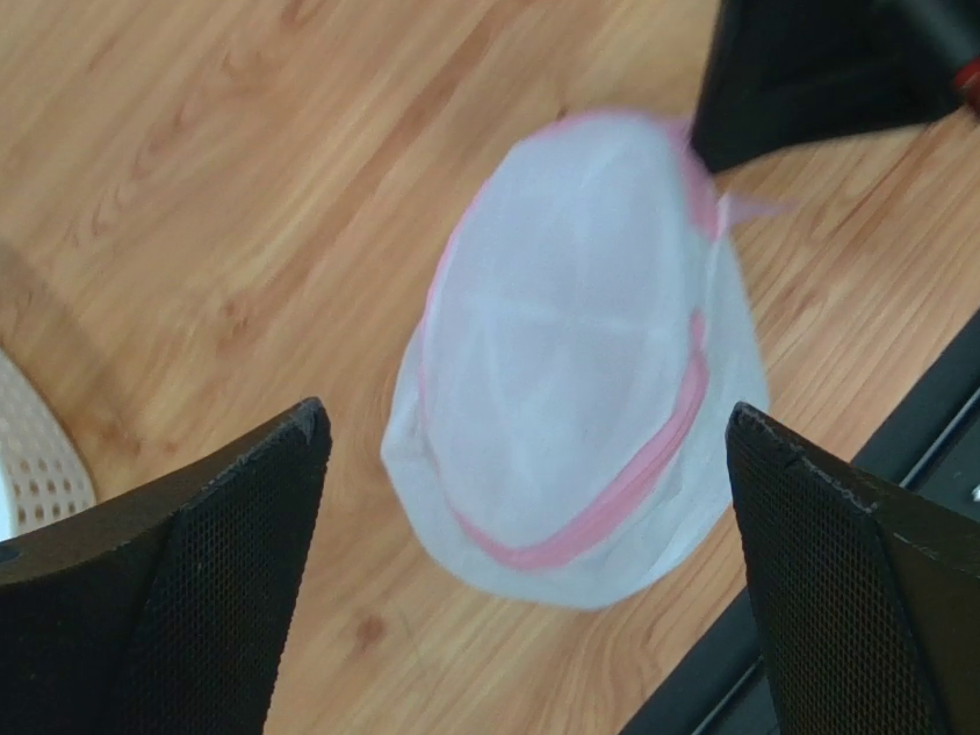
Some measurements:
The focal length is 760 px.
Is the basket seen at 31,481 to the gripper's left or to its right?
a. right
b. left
b
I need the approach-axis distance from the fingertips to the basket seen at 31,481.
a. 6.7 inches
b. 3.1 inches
b
